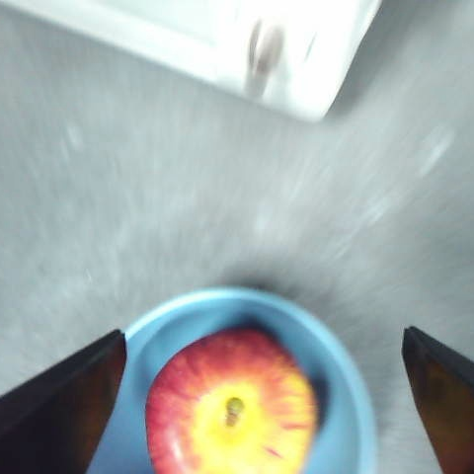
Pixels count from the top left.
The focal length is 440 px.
Q: Sliding the blue bowl seen at (343, 449) straight sideways out of the frame, which way is the shorter trip, left or right?
A: right
Q: To slide the blue bowl seen at (343, 449) to the horizontal centre of the photo, which way should it move, left or right?
A: left
